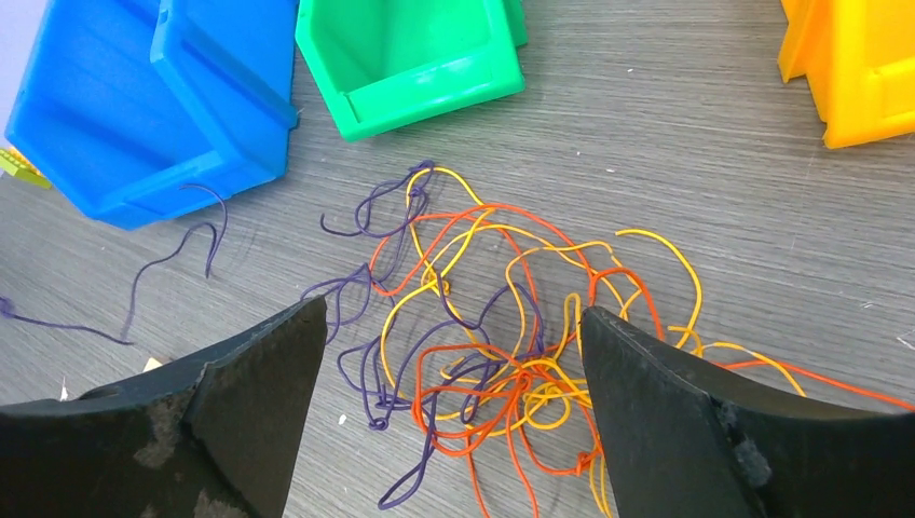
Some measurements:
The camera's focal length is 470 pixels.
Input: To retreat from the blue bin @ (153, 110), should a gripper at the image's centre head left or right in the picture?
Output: right
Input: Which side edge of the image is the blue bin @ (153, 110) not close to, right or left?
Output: right
